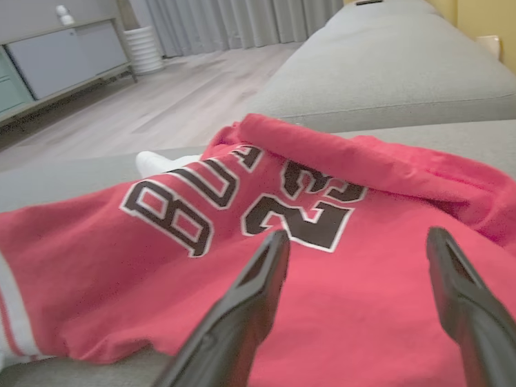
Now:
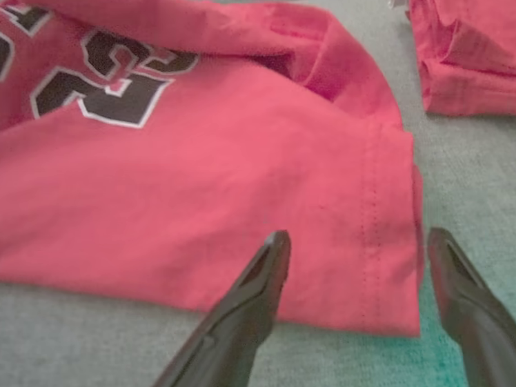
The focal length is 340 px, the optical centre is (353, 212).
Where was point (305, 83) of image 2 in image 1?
[477, 227]
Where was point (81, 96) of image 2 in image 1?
[282, 219]
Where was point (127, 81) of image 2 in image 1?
[320, 210]
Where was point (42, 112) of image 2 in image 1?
[248, 229]
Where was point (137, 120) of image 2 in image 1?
[329, 245]
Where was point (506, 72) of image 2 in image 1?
out of view
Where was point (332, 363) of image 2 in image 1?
out of view
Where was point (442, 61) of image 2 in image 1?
out of view
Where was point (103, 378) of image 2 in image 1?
out of view
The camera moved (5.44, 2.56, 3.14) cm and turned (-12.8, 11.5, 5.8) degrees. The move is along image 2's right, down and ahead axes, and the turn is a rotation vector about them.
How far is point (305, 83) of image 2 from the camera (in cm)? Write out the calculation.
Match in image 1: (477, 227)
Lens distortion: small
With the camera's turn undone = (477, 227) rotated by (12.8, -11.5, -5.8) degrees = (402, 143)
Parallax in x = 402 - 305 = 97 px
Pixels from centre = 402 - 353 = 49 px
Depth = (focal length · move right - pixels from centre · move ahead) / parallax = (340 · 5.44 - 49 · 3.14) / 97 = (1849.6 - 153.86) / 97 = 1695.74 / 97 = 17.5 cm
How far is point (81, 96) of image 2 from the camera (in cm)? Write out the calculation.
Match in image 1: (282, 219)
Lens distortion: too large to triangulate
Depth ≈ 18.7 cm
